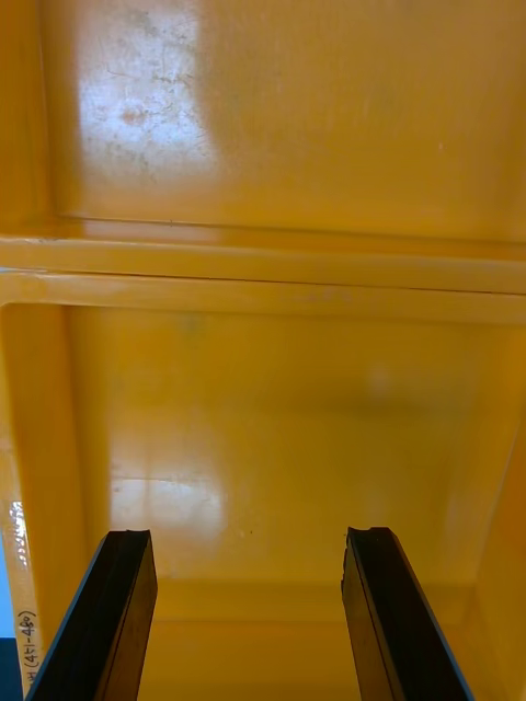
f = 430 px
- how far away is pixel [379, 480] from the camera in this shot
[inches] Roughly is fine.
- The camera is separated from pixel [379, 480] by 12 inches.
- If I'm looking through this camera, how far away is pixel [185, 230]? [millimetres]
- From the viewpoint of this photo, pixel [185, 230] is 235 millimetres away.
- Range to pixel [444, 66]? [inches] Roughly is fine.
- The distance between the lens and pixel [444, 66] is 9 inches.
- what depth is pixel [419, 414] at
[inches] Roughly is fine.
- The z-distance from the camera to pixel [419, 414] is 11 inches.
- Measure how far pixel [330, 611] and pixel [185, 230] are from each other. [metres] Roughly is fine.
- A string stretched from pixel [330, 611] to pixel [185, 230] would measure 0.31 metres.
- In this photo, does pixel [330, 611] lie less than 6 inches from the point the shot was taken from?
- no
